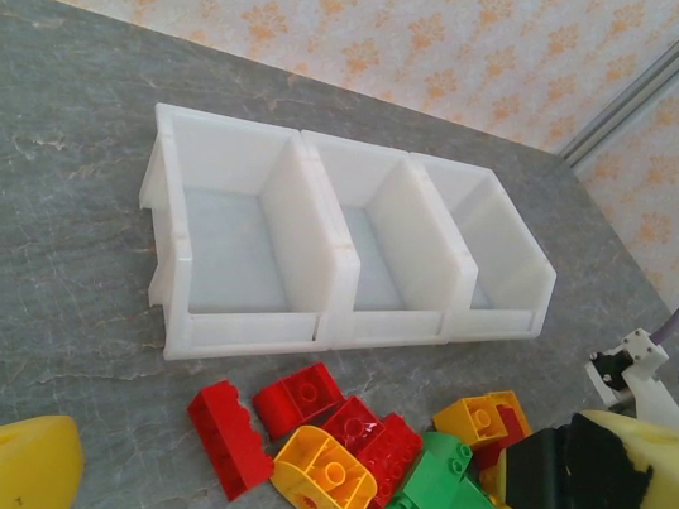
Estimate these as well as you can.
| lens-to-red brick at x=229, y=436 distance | 29cm |
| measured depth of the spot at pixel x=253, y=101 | 56cm |
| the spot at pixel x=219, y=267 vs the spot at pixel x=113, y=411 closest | the spot at pixel x=113, y=411 |
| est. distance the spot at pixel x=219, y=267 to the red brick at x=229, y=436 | 15cm |
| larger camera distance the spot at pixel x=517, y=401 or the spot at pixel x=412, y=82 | the spot at pixel x=412, y=82 |
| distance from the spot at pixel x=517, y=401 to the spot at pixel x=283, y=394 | 22cm |
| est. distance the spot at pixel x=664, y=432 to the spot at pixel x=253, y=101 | 54cm |
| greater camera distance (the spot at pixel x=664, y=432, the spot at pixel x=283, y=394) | the spot at pixel x=283, y=394 |
